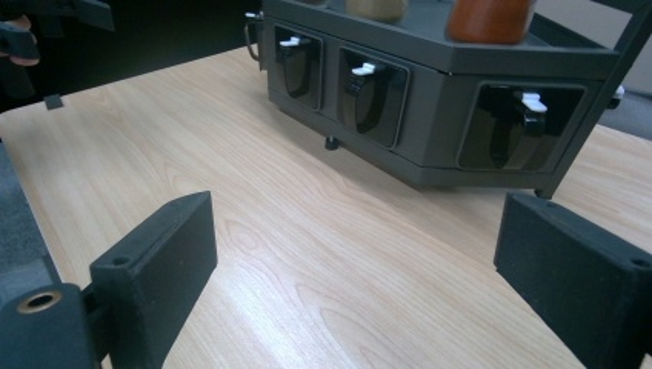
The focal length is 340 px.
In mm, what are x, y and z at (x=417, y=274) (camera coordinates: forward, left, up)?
(279, -77, -74)

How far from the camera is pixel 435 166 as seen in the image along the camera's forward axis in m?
0.324

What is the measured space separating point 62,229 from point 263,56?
31.8cm

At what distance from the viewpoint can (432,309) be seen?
10.03 inches

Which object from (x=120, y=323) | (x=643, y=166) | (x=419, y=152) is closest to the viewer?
(x=120, y=323)

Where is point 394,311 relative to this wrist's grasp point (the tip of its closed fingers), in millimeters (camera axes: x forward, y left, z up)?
(142, -44, -89)

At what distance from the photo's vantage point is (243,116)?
0.483 meters

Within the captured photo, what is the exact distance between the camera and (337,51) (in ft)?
1.119

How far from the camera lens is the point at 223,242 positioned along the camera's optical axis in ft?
0.989

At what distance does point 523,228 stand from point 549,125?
0.831 feet

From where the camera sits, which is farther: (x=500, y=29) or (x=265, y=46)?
(x=265, y=46)

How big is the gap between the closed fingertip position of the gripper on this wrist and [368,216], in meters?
0.224

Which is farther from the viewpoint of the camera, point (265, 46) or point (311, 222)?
point (265, 46)

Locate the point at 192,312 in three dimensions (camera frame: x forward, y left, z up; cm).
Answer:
(24.8, 9.8, -9.5)

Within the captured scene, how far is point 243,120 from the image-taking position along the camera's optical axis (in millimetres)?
472

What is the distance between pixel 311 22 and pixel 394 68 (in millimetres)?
117

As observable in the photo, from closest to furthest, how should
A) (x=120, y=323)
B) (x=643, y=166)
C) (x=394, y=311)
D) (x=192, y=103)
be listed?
(x=120, y=323) < (x=394, y=311) < (x=643, y=166) < (x=192, y=103)

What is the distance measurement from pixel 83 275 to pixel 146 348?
26.8 centimetres

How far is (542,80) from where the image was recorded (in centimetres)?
26.8

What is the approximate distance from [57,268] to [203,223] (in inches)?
10.79

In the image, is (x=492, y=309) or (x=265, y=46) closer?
(x=492, y=309)

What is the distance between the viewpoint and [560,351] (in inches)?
9.15

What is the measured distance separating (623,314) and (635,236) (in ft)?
1.146

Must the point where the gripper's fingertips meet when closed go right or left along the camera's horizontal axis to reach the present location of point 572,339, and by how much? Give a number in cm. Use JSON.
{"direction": "right", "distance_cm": 4.7}

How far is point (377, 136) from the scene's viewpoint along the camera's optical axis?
13.54 inches

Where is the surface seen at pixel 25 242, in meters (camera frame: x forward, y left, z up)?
(0.300, 0.271, -0.051)

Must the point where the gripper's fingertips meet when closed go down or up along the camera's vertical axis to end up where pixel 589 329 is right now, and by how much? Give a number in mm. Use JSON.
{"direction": "down", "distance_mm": 24}
